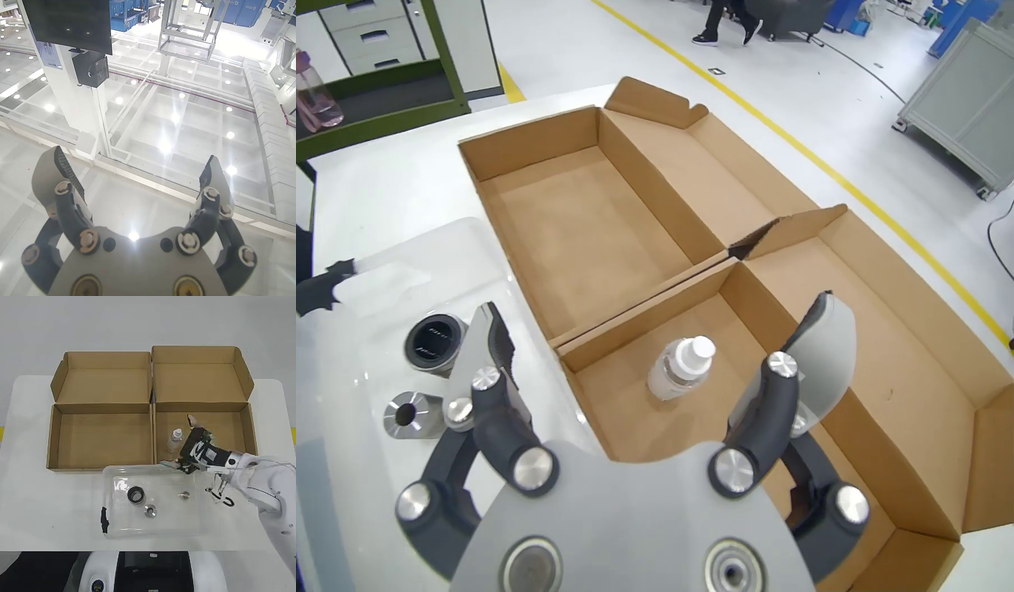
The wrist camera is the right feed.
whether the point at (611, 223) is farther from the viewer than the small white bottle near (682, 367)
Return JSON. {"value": true}
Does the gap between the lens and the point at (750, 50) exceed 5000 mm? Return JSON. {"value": false}
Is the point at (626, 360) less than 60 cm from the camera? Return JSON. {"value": true}
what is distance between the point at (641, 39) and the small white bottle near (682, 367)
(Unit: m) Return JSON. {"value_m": 2.733}
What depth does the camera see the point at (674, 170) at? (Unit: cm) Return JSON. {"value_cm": 36.8}
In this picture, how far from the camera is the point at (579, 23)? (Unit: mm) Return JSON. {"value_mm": 2046}
